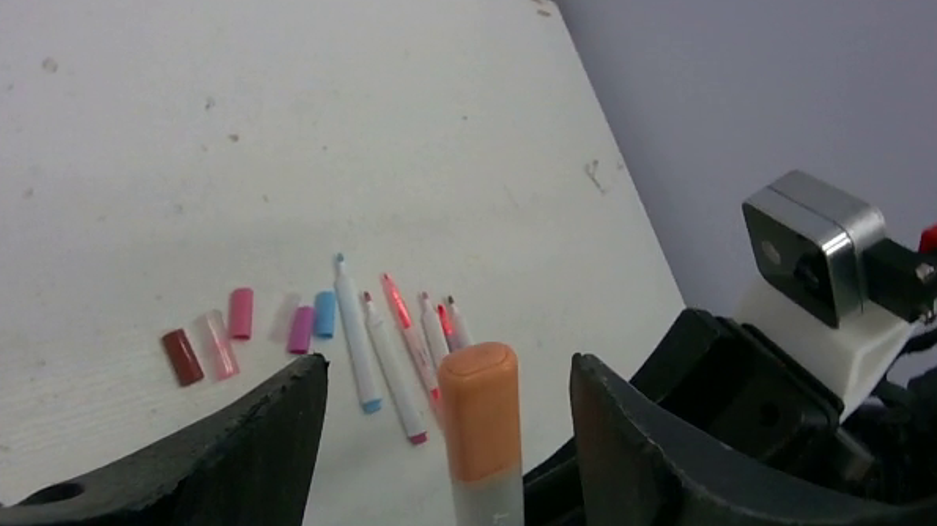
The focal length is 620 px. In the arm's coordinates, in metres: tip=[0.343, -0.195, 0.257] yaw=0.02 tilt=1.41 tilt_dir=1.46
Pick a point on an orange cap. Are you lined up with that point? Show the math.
Orange cap: pixel (477, 375)
Where the gripper would land if lowered vertically: (154, 489)
Error right in the picture ~ 0.017 m
Error up in the picture ~ 0.004 m
Picture right, in the arm's axes = (cos(yaw), sin(yaw)) = (cos(0.02), sin(0.02)) = (1.000, 0.020)
Picture up, in the arm's axes = (-sin(yaw), cos(yaw)) = (-0.020, 1.000)
Move = error right * picture right + error up * picture up = 0.017 * (1.000, 0.020) + 0.004 * (-0.020, 1.000) = (0.017, 0.004) m
Goal = tip + move = (0.343, -0.195) + (0.017, 0.004) = (0.360, -0.191) m
Length of the move = sqrt(0.017**2 + 0.004**2) = 0.017 m
Lined up (within 0.02 m)? 0.017 < 0.02, so yes
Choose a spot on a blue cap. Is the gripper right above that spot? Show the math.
Blue cap: pixel (325, 304)
Where the gripper would land if lowered vertically: (154, 489)
Error right in the picture ~ 0.075 m
Error up in the picture ~ 0.127 m
Picture right, in the arm's axes = (cos(yaw), sin(yaw)) = (cos(0.02), sin(0.02)) = (1.000, 0.020)
Picture up, in the arm's axes = (-sin(yaw), cos(yaw)) = (-0.020, 1.000)
Move = error right * picture right + error up * picture up = 0.075 * (1.000, 0.020) + 0.127 * (-0.020, 1.000) = (0.072, 0.129) m
Goal = tip + move = (0.343, -0.195) + (0.072, 0.129) = (0.415, -0.066) m
Length of the move = sqrt(0.072**2 + 0.129**2) = 0.148 m
Lined up (within 0.02 m)? 0.148 >= 0.02, so no
